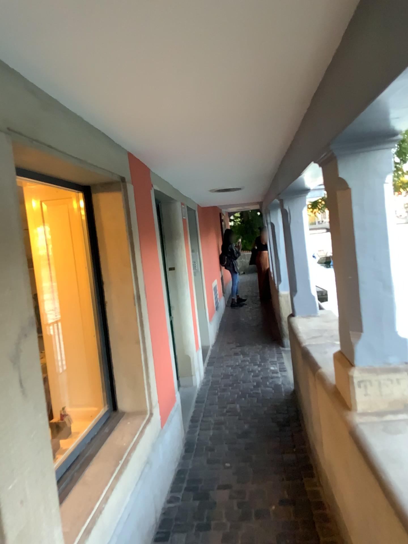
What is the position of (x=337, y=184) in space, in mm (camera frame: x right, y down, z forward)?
(573, -345, 1912)

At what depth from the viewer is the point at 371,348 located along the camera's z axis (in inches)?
75.7

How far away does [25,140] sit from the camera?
4.71 ft

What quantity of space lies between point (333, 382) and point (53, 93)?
173 centimetres

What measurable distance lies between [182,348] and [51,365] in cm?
188

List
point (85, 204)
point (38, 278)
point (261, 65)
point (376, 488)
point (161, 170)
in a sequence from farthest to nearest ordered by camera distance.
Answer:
point (161, 170) → point (38, 278) → point (85, 204) → point (261, 65) → point (376, 488)

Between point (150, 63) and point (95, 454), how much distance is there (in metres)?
1.73

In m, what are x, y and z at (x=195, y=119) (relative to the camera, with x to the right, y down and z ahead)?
(-0.04, -0.70, 2.16)

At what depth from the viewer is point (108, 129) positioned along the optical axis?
219cm

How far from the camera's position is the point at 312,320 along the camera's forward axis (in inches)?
145

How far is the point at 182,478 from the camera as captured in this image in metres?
2.86

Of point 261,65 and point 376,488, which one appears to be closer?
point 376,488

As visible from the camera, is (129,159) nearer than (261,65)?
No

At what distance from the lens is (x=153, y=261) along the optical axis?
305cm

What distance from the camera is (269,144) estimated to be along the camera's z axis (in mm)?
2873

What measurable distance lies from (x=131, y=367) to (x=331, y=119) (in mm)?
1775

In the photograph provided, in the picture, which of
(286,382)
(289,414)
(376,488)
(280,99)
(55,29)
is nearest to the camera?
(55,29)

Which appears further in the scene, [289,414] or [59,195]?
[289,414]

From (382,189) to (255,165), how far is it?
1.81 metres

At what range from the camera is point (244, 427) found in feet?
11.7

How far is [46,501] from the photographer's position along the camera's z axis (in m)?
1.34

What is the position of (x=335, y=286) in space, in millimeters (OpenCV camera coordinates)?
(618, 97, 2096)

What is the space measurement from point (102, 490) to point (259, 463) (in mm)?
1406
